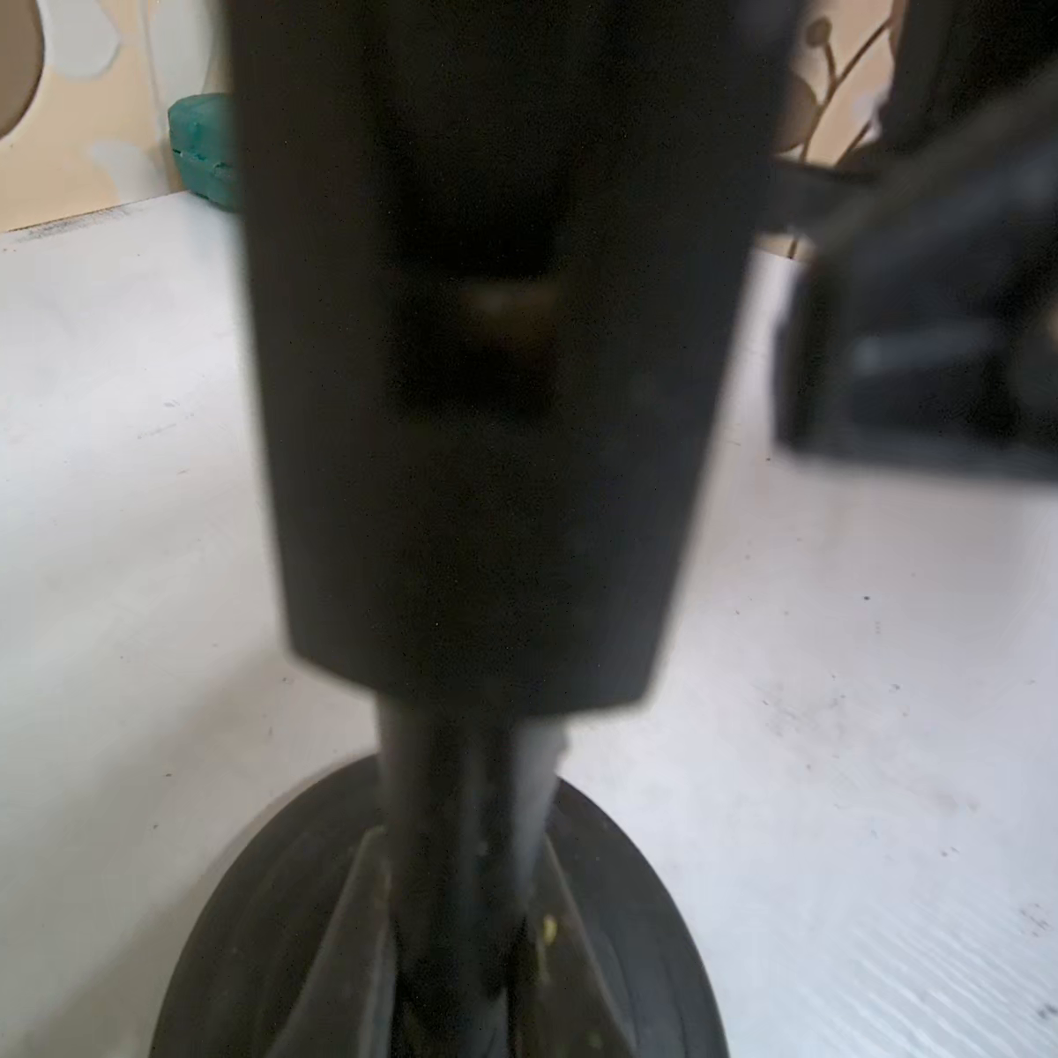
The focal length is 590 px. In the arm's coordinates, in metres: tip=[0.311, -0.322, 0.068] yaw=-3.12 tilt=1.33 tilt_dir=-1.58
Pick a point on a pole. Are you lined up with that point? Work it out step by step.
Pole: at (460, 825)
Spot straight below the gripper: (435, 971)
Offset right in the image: about -0.004 m
Offset up in the image: about -0.016 m, after correcting for the viewing angle (in raw pixels, the point is above the landing spot)
Image right, in the arm's axes = (cos(yaw), sin(yaw)) = (cos(-3.12), sin(-3.12)) = (-1.000, -0.022)
Image up, in the arm's axes = (-sin(yaw), cos(yaw)) = (0.022, -1.000)
Move = offset right * image right + offset up * image up = -0.004 * (-1.000, -0.022) + (-0.016) * (0.022, -1.000) = (0.004, 0.016) m
Goal = tip + move = (0.311, -0.322) + (0.004, 0.016) = (0.315, -0.306) m
Distance to move = sqrt(0.004^2 + 0.016^2) = 0.016 m
Lined up (within 0.02 m)? 0.016 < 0.02, so yes
